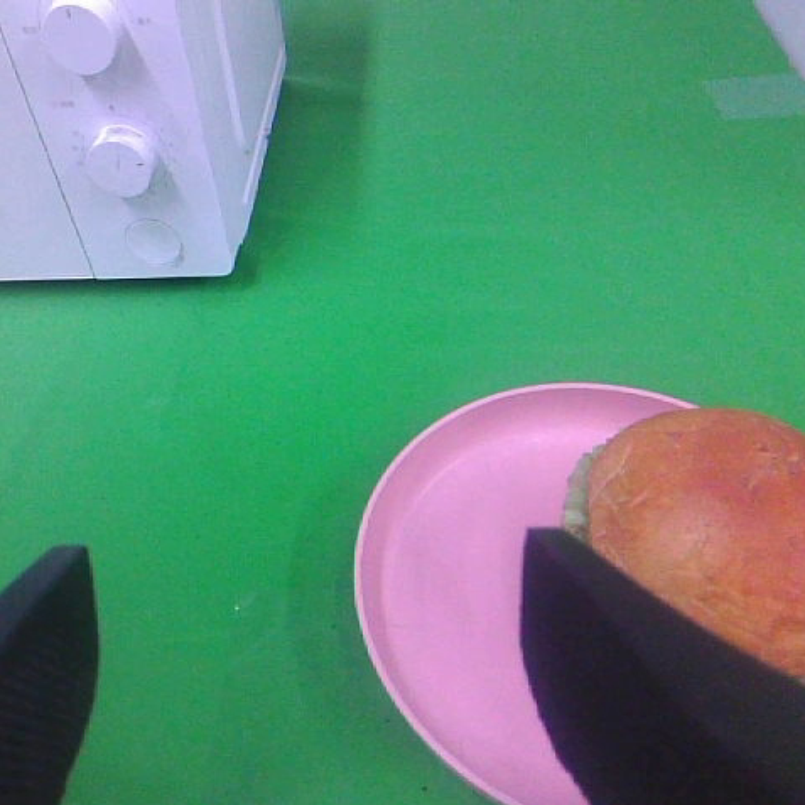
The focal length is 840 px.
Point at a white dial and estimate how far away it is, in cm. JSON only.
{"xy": [80, 29], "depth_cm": 40.7}
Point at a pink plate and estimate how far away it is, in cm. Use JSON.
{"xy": [451, 510], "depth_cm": 41.2}
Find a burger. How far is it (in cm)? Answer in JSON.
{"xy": [709, 502], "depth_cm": 29.2}
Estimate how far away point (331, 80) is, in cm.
71.7
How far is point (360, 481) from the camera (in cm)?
43.8
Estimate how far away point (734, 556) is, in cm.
27.8
